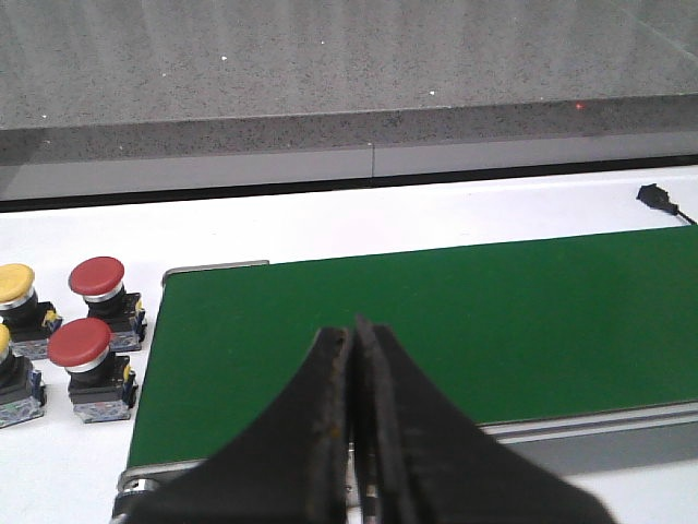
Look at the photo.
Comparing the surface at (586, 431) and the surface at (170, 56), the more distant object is the surface at (170, 56).
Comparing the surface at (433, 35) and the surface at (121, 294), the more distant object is the surface at (433, 35).
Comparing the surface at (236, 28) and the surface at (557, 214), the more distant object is the surface at (236, 28).
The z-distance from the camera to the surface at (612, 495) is 334 mm.
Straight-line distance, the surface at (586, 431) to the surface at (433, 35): 530 mm.
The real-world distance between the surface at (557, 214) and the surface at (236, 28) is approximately 474 mm.
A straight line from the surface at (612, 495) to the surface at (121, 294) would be 361 mm long.
